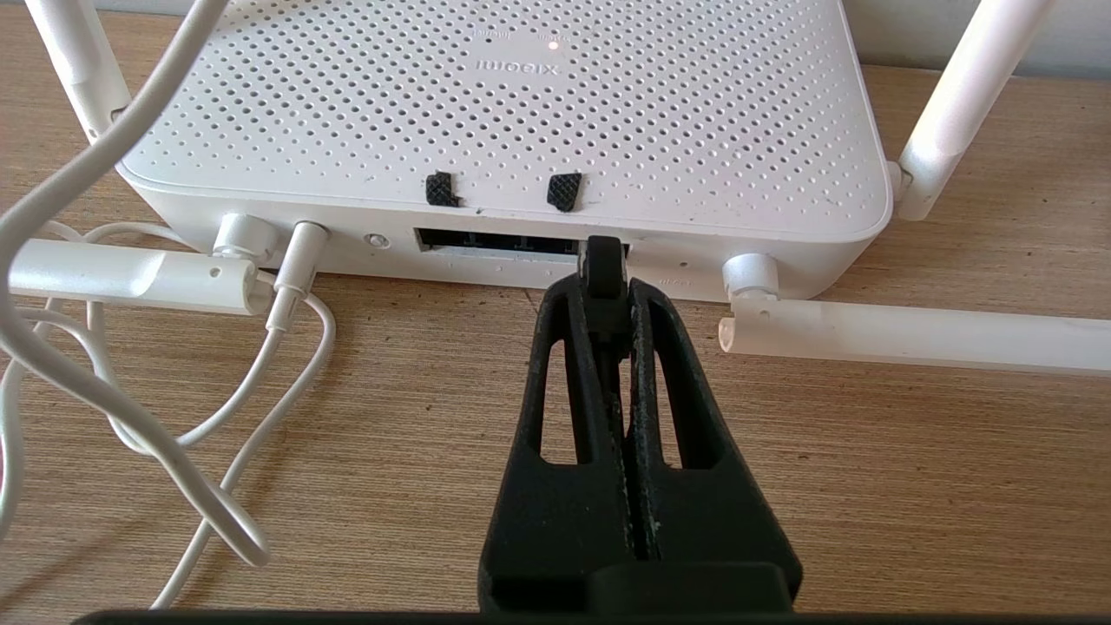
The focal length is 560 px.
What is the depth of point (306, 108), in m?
0.143
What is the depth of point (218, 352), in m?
0.149
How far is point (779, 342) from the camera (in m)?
0.134
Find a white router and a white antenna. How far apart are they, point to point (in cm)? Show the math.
White router: at (480, 131), depth ≈ 14.0 cm
White antenna: at (993, 59), depth ≈ 12.5 cm
Gap in the image plane ≈ 11.8 cm
Depth gap = 14.0 − 12.5 = 1.5 cm
Total distance = √(gap in the image plane² + depth gap²) = √(11.8² + 1.5²) = 11.9 cm
